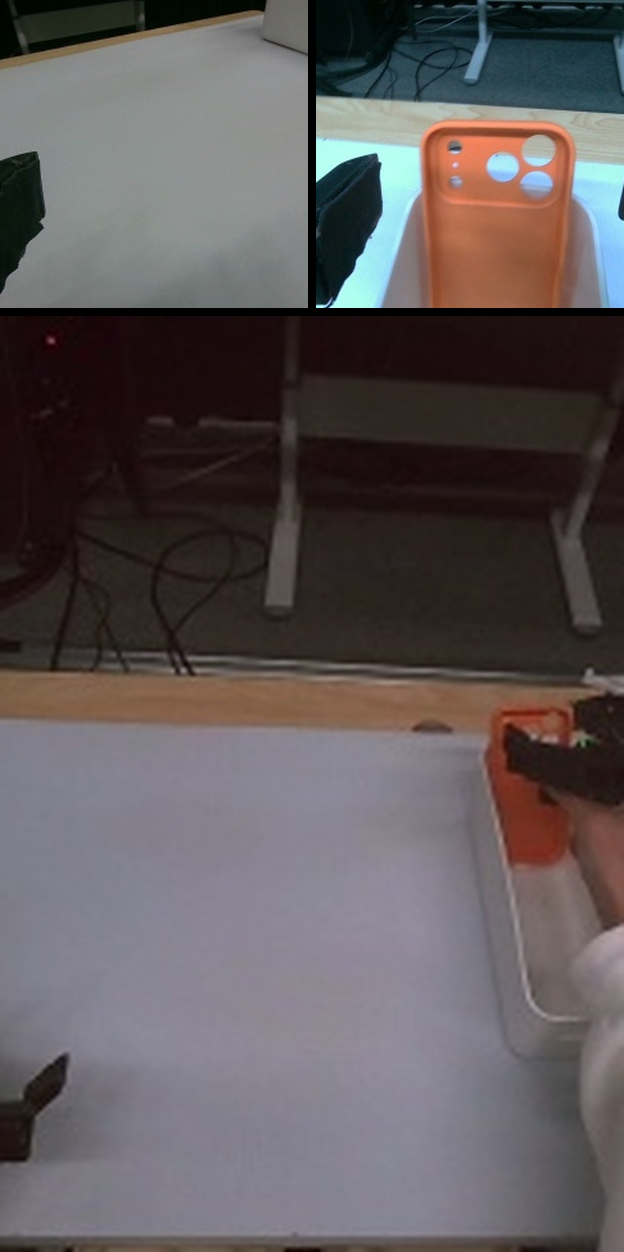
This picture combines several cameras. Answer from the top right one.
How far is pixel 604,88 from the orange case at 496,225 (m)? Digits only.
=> 1.372
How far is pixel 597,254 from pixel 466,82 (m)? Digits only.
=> 1.329
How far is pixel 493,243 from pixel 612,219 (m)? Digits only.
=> 0.139
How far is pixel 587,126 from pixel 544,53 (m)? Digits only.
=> 1.340
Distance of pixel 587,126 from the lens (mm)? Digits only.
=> 328
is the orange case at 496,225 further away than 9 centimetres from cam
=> Yep
